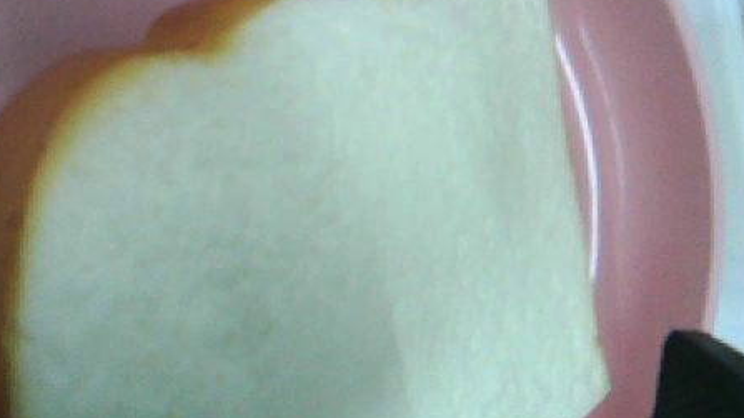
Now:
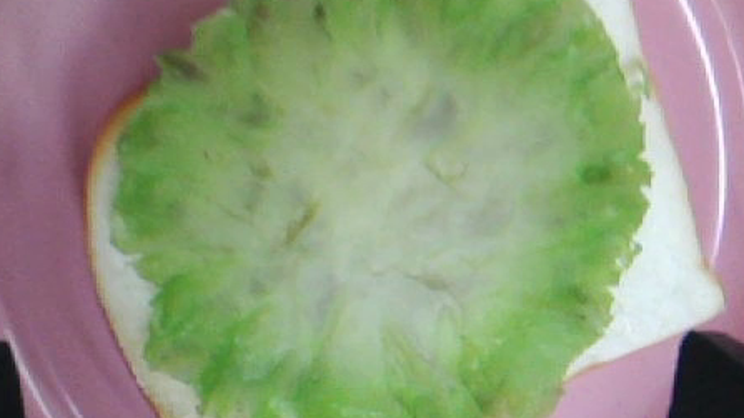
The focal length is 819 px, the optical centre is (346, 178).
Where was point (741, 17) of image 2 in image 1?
[628, 107]
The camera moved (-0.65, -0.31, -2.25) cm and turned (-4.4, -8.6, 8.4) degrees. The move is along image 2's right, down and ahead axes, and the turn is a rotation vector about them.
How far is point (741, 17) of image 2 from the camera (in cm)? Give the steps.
Same point in image 1: (628, 107)
Lens distortion: small
Without the rotation = (628, 107) rotated by (4.4, 8.6, -8.4) degrees = (759, -17)
Disparity in y = -17 - 17 = -34 px
Pixels from centre = -17 - 178 = -195 px
Depth = (focal length · move down - pixels from centre · move ahead) / disparity = (819 · (-0.31) - (-195) · (-2.25)) / (-34) = (-253.89 - 438.75) / (-34) = -692.64 / (-34) = 20.4 cm
